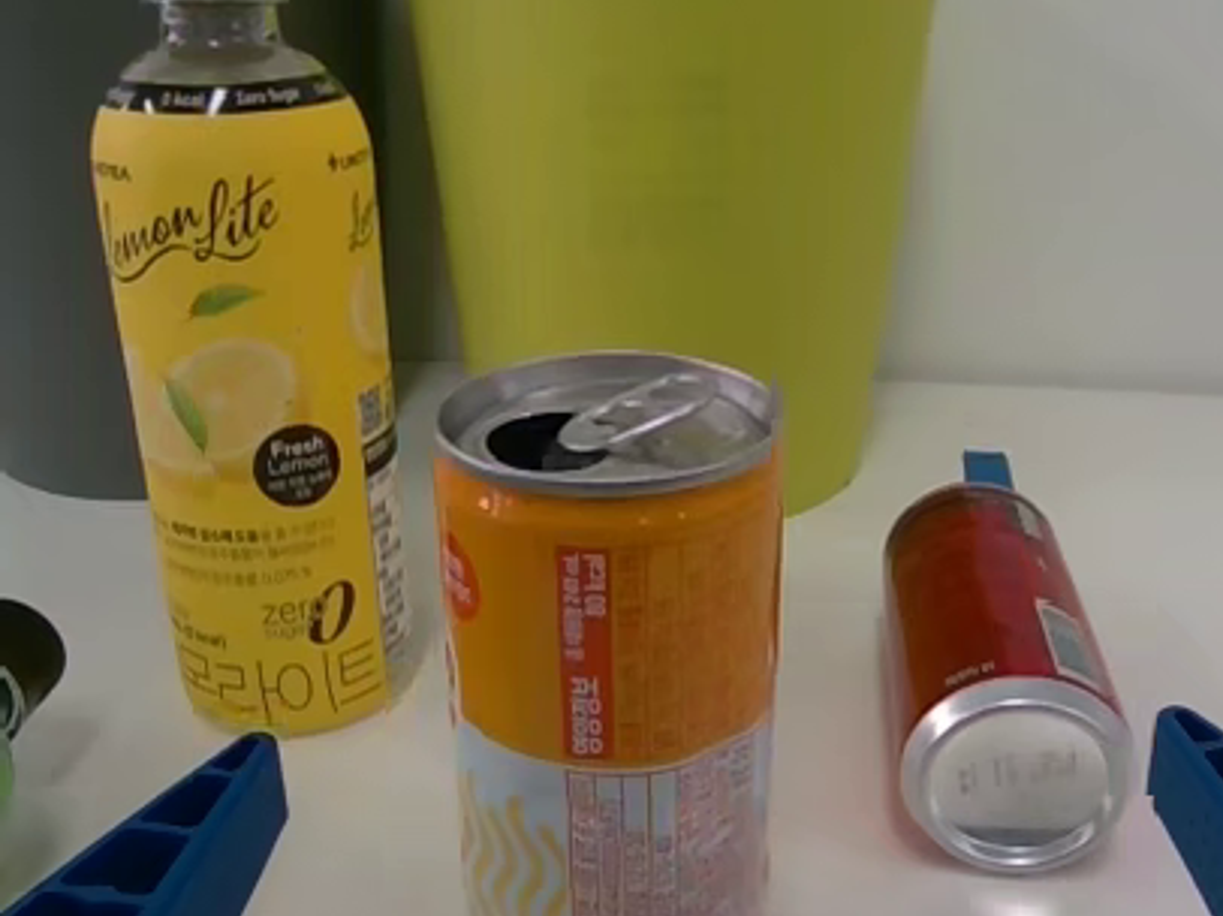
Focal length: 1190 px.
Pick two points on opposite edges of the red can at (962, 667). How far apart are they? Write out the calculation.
Physical size ≈ 5.4 cm
Edge pixels: (886, 674), (1099, 655)
Apparent size = √((1099 - 886)² + (674 - 655)²) = 214 px
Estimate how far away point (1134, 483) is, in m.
0.472
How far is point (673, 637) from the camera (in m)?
0.162
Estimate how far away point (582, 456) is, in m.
0.171
